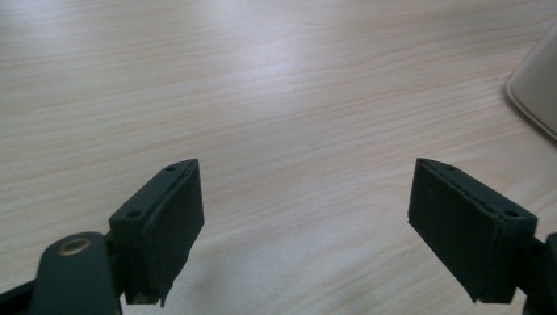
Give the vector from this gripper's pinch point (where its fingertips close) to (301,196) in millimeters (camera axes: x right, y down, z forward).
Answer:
(2, 13, 31)

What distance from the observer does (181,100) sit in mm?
177

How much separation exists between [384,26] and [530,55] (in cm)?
10.8

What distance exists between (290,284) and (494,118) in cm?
17.8

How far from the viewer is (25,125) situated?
15.6 centimetres

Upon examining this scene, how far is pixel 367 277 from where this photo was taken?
4.84 inches

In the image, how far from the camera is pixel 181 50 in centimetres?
20.7

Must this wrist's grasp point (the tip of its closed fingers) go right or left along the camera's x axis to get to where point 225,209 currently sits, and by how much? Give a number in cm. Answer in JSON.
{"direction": "left", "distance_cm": 3.6}

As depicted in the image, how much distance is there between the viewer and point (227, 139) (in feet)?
0.530

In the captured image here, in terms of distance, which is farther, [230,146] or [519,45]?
[519,45]

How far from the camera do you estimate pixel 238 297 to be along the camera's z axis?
0.375 feet

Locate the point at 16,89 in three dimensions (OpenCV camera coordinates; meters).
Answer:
(-0.158, -0.041, 0.171)

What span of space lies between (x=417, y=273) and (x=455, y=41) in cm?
21.8

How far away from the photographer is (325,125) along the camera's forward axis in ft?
0.572

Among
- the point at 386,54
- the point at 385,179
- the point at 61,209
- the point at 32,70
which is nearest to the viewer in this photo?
the point at 61,209

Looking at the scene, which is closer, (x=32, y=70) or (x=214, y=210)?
(x=214, y=210)

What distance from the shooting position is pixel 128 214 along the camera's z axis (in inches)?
2.59

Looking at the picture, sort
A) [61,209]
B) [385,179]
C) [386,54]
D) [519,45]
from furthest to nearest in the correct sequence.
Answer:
[519,45] → [386,54] → [385,179] → [61,209]

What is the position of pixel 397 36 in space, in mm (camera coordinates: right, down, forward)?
(104, -105, 245)

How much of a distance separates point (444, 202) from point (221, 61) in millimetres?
172

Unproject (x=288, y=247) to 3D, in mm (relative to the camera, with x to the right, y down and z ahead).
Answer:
(5, 41, 128)

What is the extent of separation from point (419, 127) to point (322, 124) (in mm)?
63

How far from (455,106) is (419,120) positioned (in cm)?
3.4

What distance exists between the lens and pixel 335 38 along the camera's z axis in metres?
0.234

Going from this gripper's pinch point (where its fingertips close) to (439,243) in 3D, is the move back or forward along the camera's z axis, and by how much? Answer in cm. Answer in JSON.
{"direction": "back", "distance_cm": 3.0}

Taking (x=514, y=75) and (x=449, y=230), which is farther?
(x=514, y=75)

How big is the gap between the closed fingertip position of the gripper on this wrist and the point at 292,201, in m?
0.033
